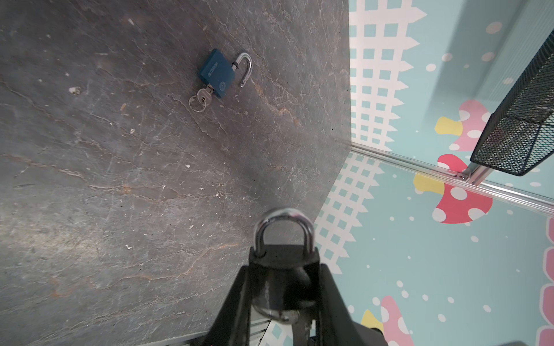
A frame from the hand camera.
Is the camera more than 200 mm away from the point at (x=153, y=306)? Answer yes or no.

yes

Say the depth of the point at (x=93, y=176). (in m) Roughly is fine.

0.17 m

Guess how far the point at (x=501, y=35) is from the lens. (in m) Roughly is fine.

0.39 m

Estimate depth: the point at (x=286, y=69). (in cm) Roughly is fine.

34 cm

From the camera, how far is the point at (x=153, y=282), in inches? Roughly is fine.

10 in

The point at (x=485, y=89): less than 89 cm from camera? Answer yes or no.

yes

